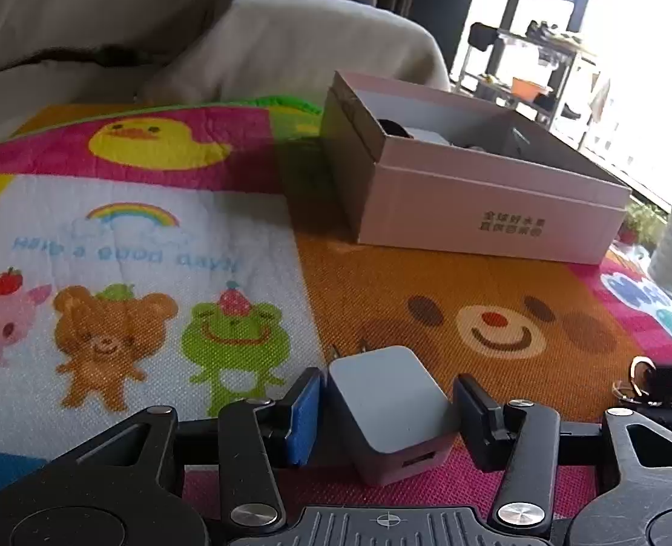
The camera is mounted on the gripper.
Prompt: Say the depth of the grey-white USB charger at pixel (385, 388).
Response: 137 millimetres or so.

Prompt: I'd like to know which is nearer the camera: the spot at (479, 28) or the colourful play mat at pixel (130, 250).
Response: Pretty sure it's the colourful play mat at pixel (130, 250).

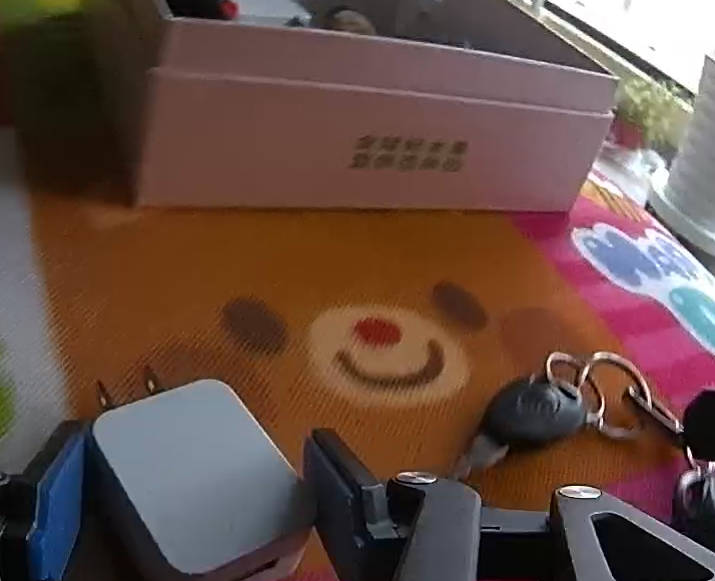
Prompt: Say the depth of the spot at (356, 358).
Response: 217 millimetres or so.

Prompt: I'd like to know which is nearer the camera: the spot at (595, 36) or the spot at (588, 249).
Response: Pretty sure it's the spot at (588, 249).

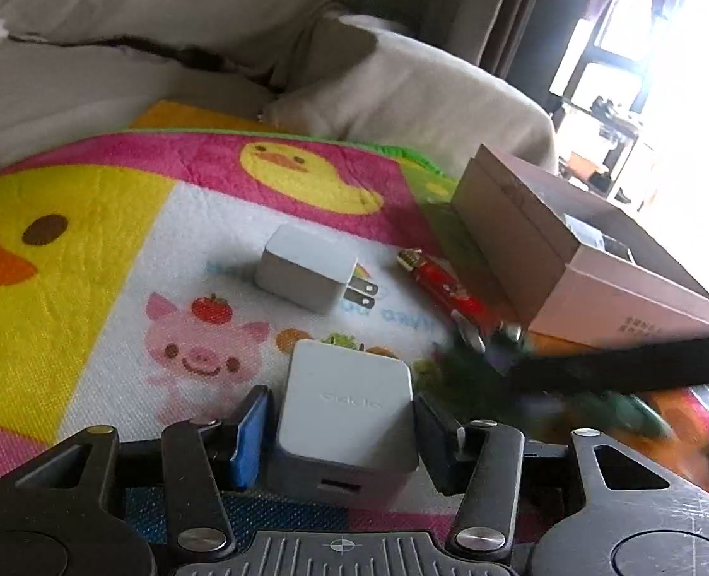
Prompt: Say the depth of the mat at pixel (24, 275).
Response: 165 millimetres or so.

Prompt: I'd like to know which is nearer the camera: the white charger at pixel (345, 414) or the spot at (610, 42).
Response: Pretty sure it's the white charger at pixel (345, 414).

